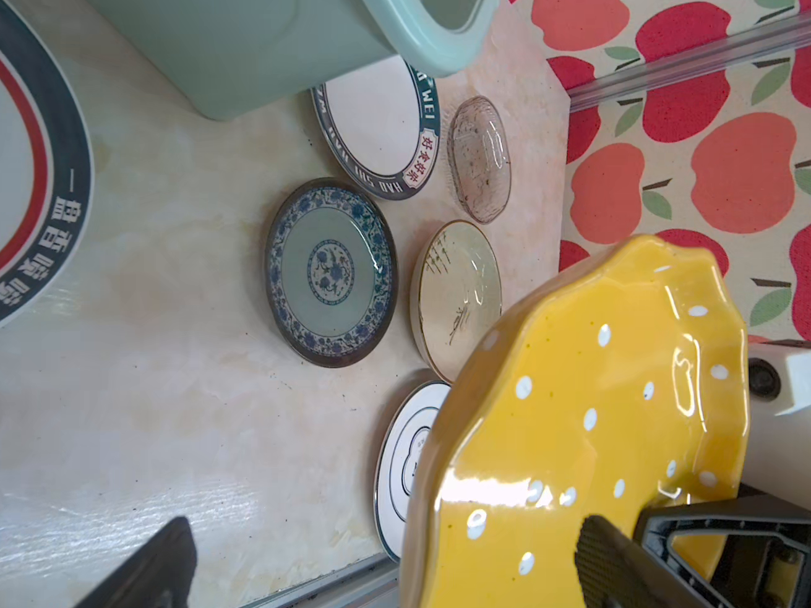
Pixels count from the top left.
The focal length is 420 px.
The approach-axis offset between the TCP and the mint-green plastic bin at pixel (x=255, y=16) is sixteen centimetres.
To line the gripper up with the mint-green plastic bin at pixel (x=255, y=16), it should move six centimetres to the left and eleven centimetres up.
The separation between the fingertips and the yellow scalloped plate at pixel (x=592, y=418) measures eleven centimetres.
